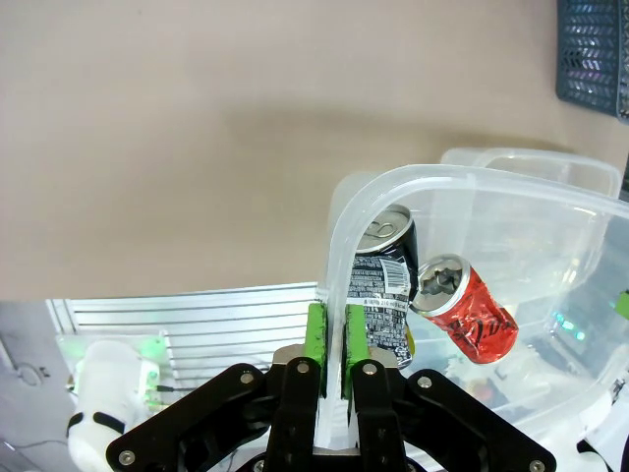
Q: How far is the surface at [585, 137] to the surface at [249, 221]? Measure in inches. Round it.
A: Approx. 23 inches.
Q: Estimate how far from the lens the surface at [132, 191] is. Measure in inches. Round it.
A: Approx. 14 inches.
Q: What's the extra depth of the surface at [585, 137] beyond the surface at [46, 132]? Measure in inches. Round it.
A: Approx. 6 inches.
